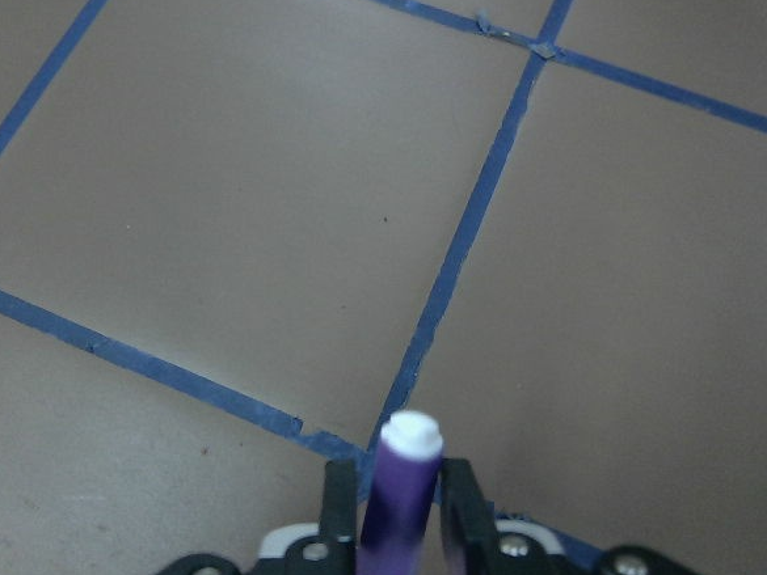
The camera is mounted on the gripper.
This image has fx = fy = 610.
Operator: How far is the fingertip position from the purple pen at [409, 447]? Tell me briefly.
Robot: From the end effector fingertips to the purple pen at [409, 447] it is 0.9in.
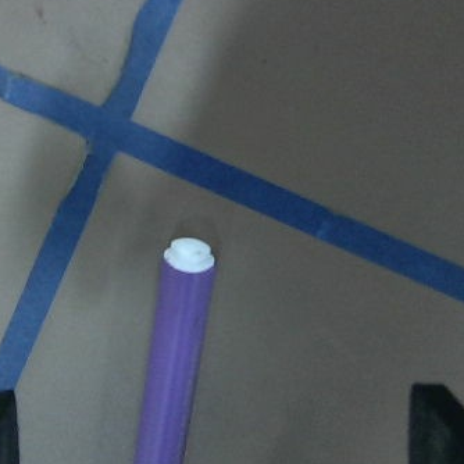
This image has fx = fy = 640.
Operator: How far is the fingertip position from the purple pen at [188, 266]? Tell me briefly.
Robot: From the end effector fingertips to the purple pen at [188, 266] it is 1.6in.
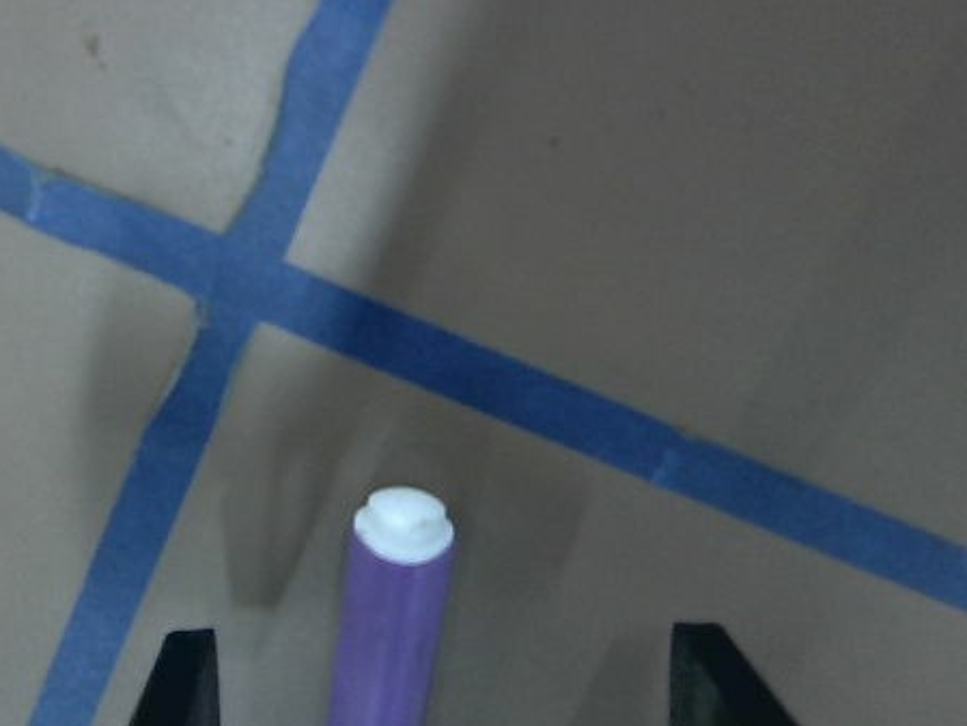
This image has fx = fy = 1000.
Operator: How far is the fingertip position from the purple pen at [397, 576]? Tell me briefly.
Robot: From the end effector fingertips to the purple pen at [397, 576] it is 0.9in.
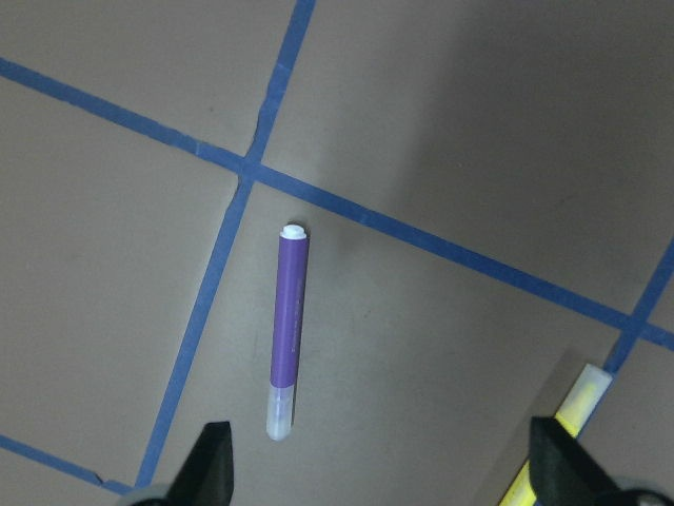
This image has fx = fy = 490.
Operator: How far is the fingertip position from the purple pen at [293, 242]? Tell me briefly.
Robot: From the end effector fingertips to the purple pen at [293, 242] it is 5.4in.
